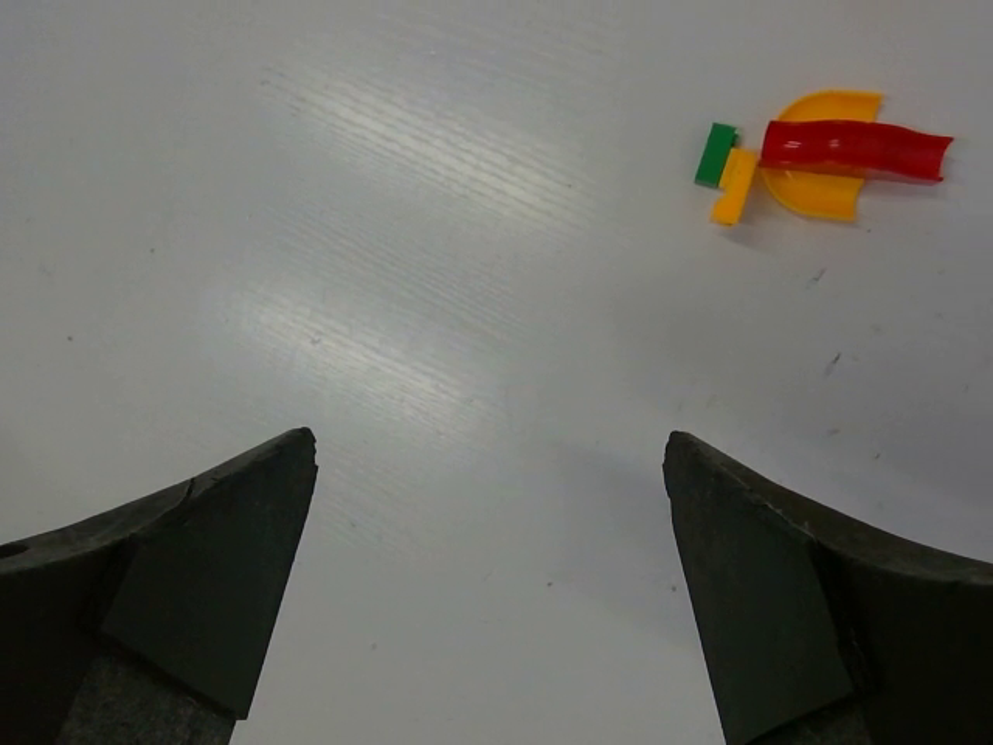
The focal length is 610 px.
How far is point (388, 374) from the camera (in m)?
0.303
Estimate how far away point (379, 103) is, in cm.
28.7
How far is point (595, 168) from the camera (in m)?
0.266
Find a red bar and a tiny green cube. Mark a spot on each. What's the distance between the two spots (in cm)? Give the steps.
Red bar: at (829, 146), depth ≈ 22.3 cm
Tiny green cube: at (722, 138), depth ≈ 24.5 cm
Difference in the image plane ≈ 3.4 cm
Depth difference = 24.5 − 22.3 = 2.2 cm
Distance = √(difference in the image plane² + depth difference²) = √(3.4² + 2.2²) = 4.0 cm
